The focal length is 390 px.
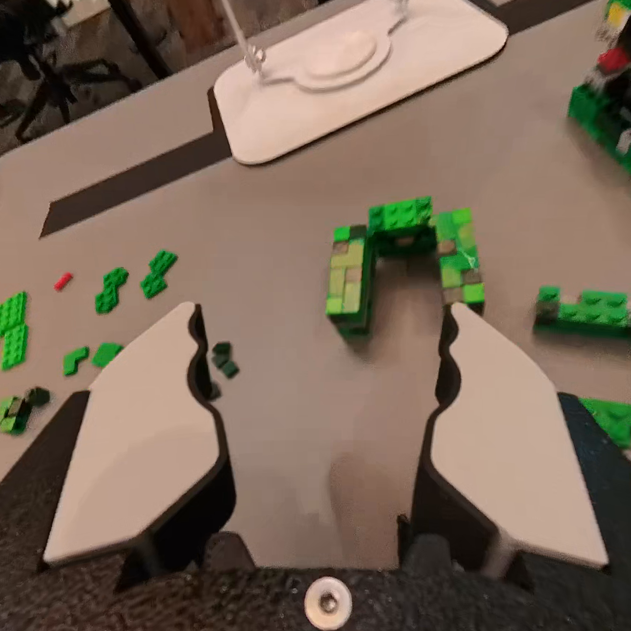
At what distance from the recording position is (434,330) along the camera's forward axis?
195 millimetres

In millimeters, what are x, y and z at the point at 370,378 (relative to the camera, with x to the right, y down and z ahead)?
(27, 32, 192)

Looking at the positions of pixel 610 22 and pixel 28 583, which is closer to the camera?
pixel 28 583

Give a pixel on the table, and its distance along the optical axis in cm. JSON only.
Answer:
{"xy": [286, 369], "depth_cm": 20.9}

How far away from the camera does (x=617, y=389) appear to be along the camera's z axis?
15.7 centimetres

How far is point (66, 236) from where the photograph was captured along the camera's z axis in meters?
0.339

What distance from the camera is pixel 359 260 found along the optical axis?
18.7 cm

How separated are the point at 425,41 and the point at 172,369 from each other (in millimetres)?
348

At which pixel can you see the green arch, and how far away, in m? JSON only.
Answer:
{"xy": [402, 216], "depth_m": 0.197}

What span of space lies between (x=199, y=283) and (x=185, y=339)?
0.166m

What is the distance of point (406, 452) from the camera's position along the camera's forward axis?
0.169 meters

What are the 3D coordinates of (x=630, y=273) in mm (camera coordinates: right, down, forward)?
(146, -19, 181)

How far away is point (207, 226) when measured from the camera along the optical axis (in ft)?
0.953

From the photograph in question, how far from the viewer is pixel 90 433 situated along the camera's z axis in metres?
0.077

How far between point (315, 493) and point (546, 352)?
12.1 centimetres

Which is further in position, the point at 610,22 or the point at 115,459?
the point at 610,22

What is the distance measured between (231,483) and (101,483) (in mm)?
22

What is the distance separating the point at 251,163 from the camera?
31.4 centimetres
